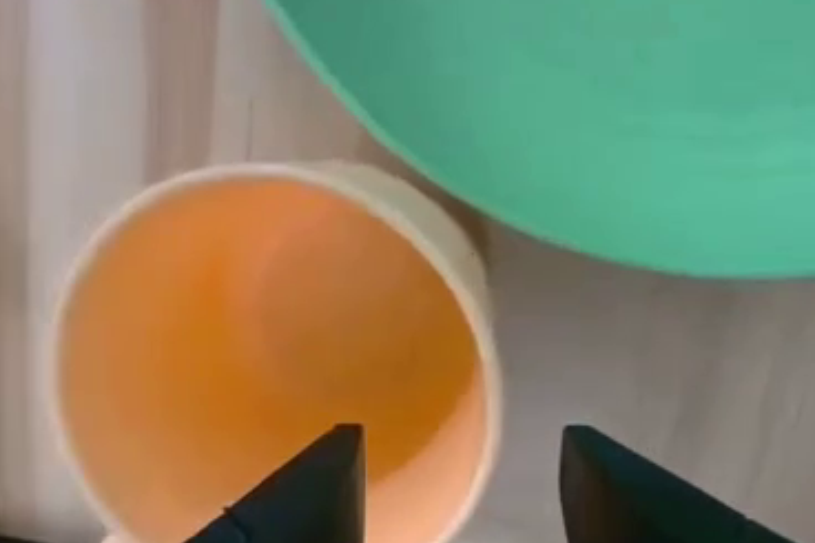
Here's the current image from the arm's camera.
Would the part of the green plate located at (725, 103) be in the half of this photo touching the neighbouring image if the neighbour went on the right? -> yes
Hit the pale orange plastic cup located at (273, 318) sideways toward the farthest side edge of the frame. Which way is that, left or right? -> right
